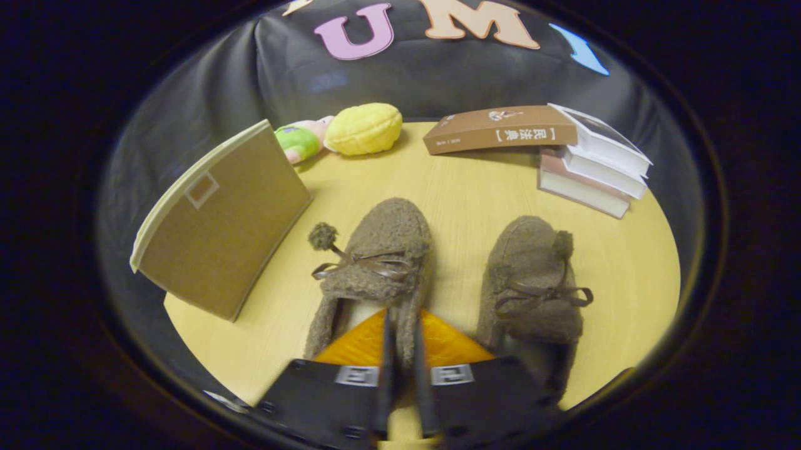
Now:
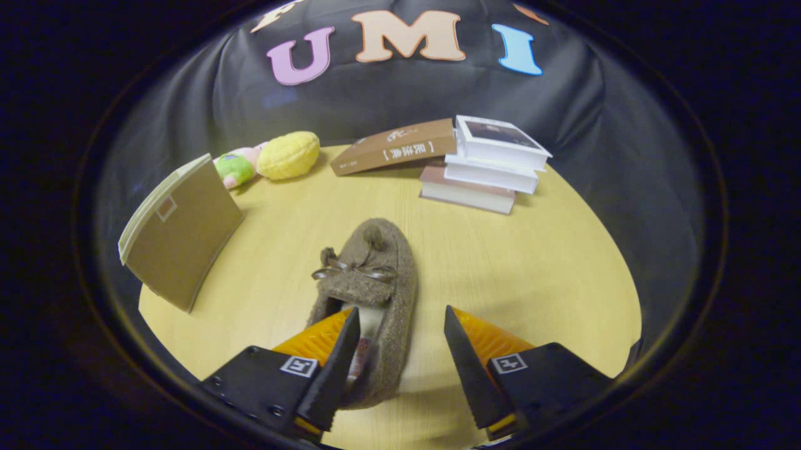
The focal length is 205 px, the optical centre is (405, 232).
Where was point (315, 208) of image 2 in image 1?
[414, 192]
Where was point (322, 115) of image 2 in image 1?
[391, 91]
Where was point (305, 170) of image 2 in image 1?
[388, 146]
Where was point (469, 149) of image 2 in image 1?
[589, 143]
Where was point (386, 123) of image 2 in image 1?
[464, 104]
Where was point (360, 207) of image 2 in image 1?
[474, 194]
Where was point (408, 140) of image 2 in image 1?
[524, 123]
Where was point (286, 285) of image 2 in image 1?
hidden
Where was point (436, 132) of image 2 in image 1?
[552, 119]
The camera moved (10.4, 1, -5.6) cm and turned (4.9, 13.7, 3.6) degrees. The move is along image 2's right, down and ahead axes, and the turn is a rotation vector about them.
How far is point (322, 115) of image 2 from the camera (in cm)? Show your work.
In image 1: (391, 91)
Lens distortion: too large to triangulate
Estimated depth ~ 57.6 cm
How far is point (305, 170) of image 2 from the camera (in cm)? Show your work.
In image 1: (388, 146)
Lens distortion: too large to triangulate
Estimated depth ~ 43.2 cm
